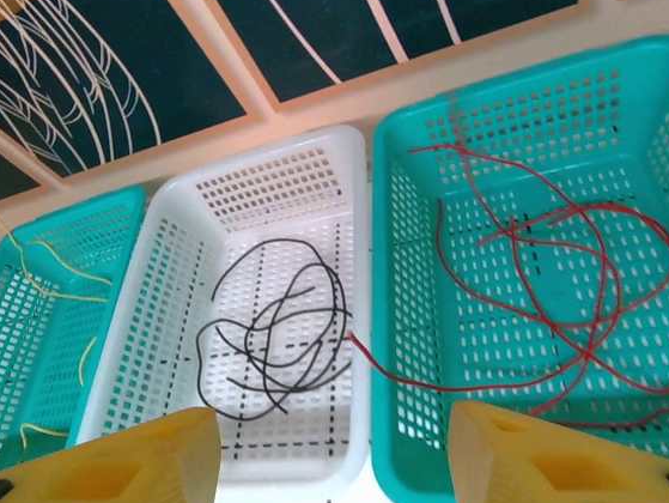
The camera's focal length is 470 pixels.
Query: Distance to the surface at x=178, y=192 exceeds distance to the surface at x=141, y=317 by how much? A rough figure will do.
Result: 73 millimetres
Query: depth of the surface at x=370, y=116 relative to the surface at x=98, y=337, how much more
A rough figure will do.
Result: 89 millimetres
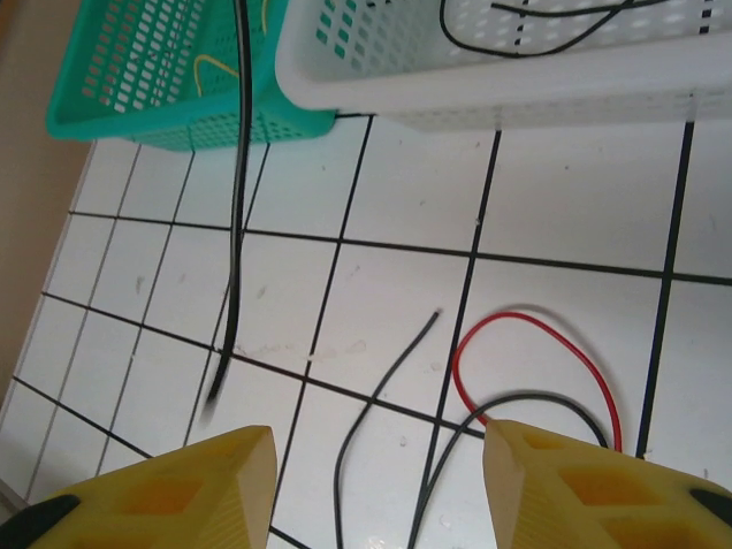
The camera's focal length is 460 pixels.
Query: Distance to the surface at x=127, y=172 exceeds distance to the surface at x=582, y=472 by how much? A rough figure will do.
Result: 430 millimetres
Query: depth of the surface at x=286, y=206 relative to the surface at x=653, y=211, how much more
A rough figure will do.
Result: 132 millimetres
